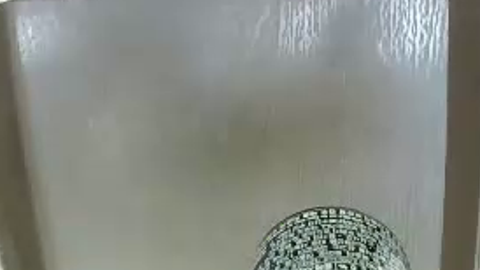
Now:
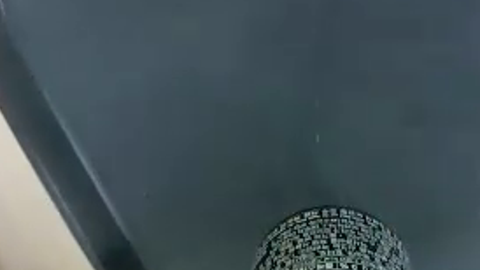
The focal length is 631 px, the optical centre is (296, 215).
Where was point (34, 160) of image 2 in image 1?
out of view
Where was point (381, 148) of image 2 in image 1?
out of view
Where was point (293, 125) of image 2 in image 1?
out of view
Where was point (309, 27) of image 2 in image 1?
out of view
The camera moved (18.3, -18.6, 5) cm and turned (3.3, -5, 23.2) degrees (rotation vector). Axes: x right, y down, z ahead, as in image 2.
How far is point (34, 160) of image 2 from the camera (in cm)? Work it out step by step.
In image 1: out of view, so can't triangulate
Depth by eye ≈ 22.5 cm
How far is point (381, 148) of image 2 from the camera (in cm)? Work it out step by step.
In image 1: out of view, so can't triangulate
Depth by eye ≈ 22.7 cm
